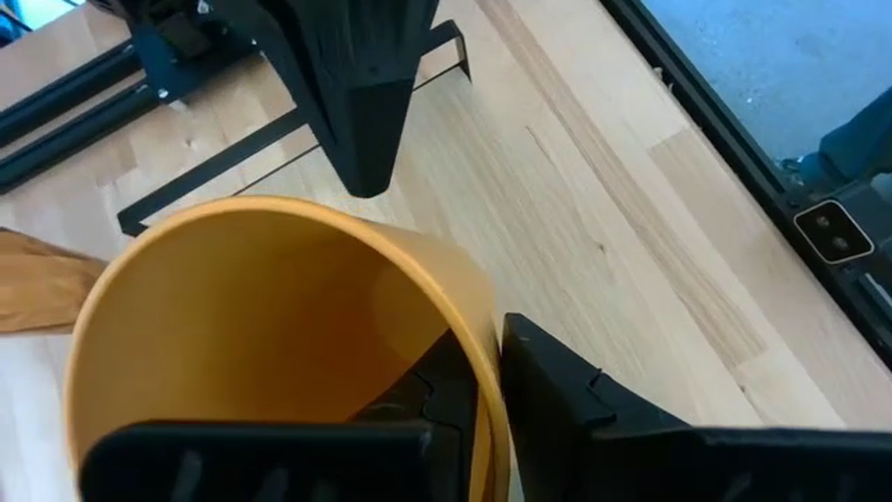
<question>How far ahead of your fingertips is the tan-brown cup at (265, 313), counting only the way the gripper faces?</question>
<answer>Approximately 24 mm.</answer>
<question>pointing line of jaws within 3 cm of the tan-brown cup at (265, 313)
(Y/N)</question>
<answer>N</answer>
